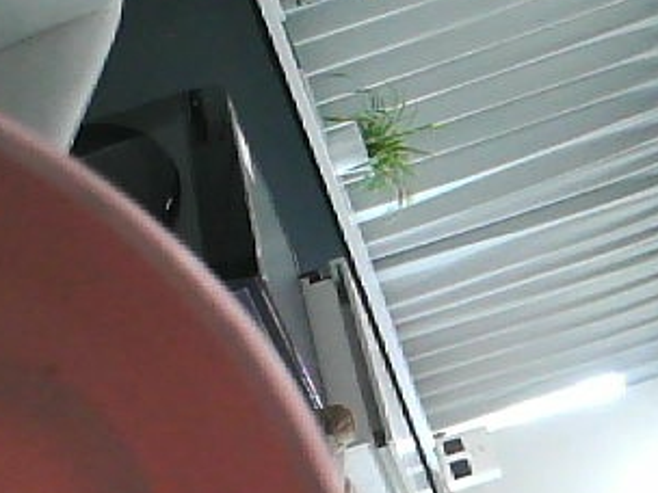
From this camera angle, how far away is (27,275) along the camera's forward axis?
0.14 meters

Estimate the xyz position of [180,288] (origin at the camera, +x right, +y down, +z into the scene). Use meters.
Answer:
(-0.016, 0.005, 0.113)

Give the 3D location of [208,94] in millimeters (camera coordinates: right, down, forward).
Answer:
(-242, -306, 2181)

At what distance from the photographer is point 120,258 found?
127mm

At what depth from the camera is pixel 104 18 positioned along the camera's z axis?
1.05 m

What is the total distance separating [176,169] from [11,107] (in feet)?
3.24

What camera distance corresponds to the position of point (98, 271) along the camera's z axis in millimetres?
131

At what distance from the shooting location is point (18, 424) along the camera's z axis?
152 millimetres

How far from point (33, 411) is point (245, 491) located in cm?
3.5

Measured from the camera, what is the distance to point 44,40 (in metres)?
1.02

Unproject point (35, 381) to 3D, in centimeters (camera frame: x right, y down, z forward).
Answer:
(-4.1, 1.9, 14.9)

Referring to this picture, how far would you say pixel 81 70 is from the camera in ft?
3.38

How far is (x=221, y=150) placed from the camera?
2.06 meters

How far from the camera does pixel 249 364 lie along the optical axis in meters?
0.11
